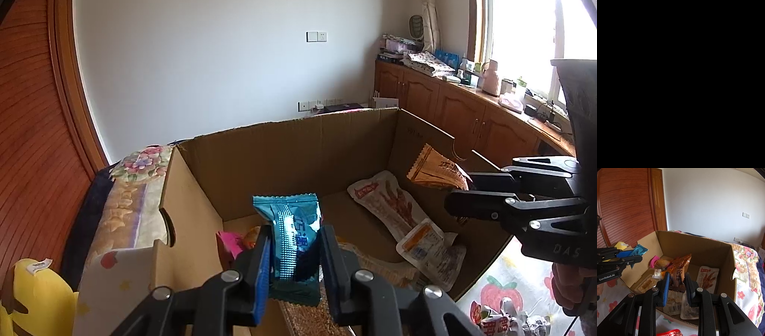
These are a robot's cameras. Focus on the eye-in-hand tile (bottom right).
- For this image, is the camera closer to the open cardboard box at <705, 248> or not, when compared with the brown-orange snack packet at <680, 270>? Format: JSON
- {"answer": false}
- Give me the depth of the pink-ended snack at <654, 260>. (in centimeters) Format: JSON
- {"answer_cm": 30.1}
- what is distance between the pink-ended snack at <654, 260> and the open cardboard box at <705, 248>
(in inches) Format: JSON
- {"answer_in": 7.8}
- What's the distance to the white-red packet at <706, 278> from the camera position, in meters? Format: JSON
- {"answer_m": 0.242}
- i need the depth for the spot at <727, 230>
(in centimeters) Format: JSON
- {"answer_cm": 150.8}
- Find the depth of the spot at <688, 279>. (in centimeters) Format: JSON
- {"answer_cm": 9.7}
